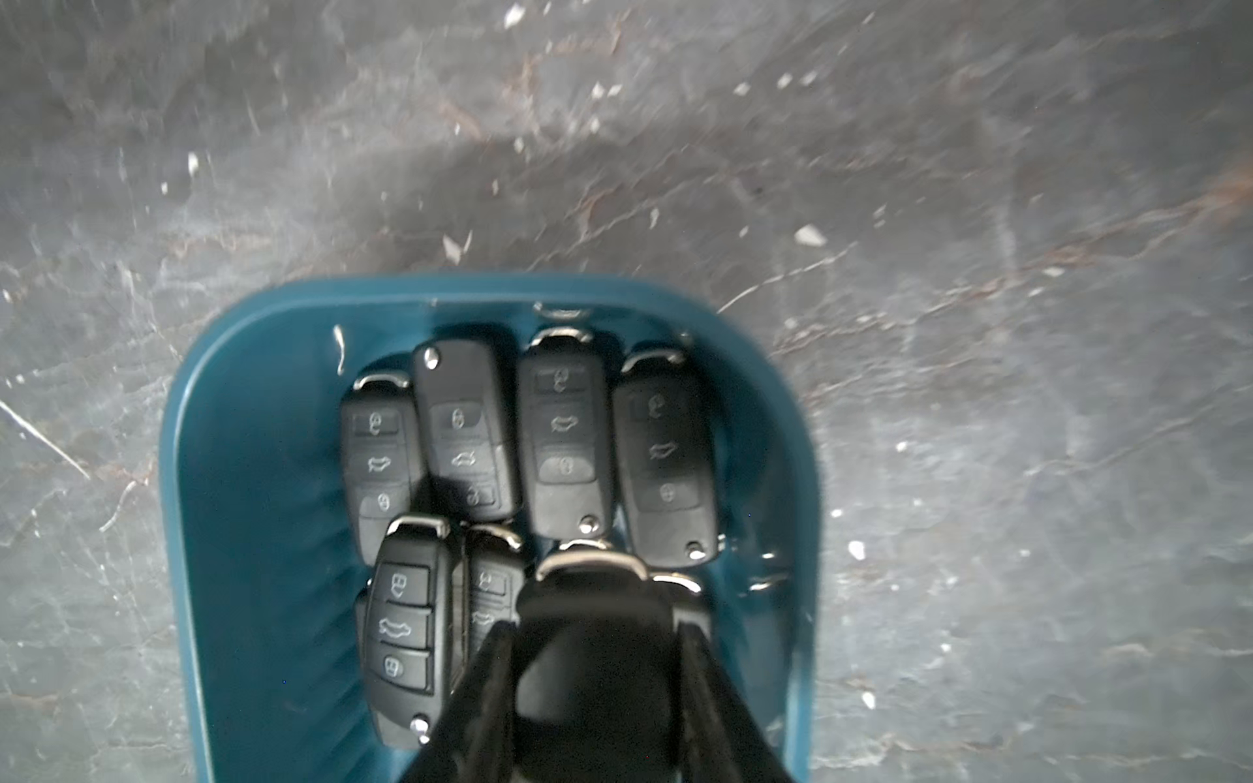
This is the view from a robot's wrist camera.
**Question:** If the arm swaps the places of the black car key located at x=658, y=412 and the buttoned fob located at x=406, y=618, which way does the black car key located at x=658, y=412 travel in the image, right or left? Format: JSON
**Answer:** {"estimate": "left"}

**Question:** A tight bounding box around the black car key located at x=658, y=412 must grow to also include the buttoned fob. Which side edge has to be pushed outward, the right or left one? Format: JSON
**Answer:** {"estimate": "left"}

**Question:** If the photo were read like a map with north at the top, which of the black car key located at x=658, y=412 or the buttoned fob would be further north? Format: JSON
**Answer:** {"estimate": "the black car key"}

